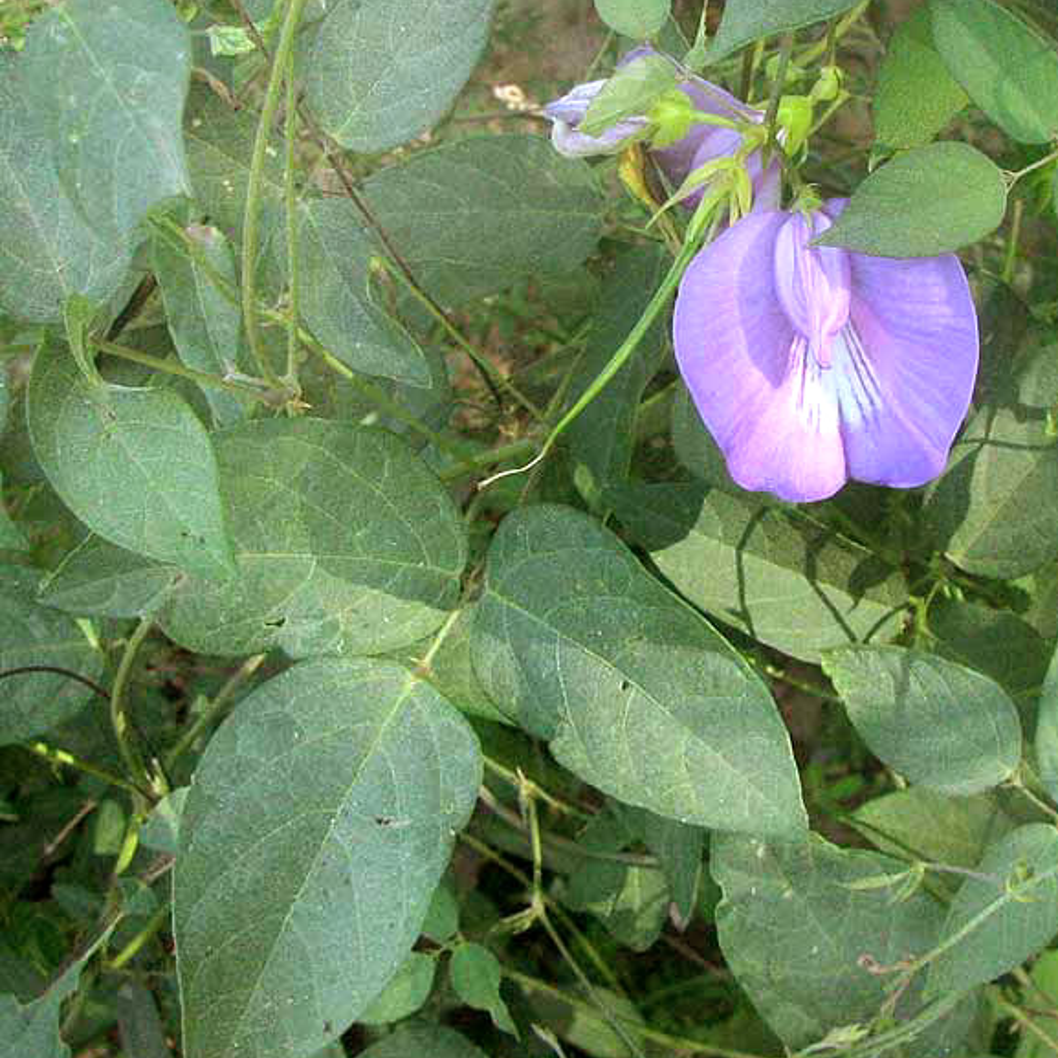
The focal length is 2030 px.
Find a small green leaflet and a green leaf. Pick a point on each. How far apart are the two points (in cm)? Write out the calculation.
Small green leaflet: pixel (629, 679), depth: about 25.1 cm
Green leaf: pixel (310, 862), depth: about 24.9 cm
Gap across the image: about 4.5 cm
Depth gap = 25.1 - 24.9 = 0.2 cm
Distance = sqrt(gap across the image^2 + depth gap^2) = sqrt(4.5^2 + 0.2^2) = 4.5 cm
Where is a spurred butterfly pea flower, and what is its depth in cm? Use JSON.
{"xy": [826, 358], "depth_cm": 23.4}
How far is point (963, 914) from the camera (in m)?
0.260
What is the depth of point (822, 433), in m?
0.241
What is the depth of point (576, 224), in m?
0.296
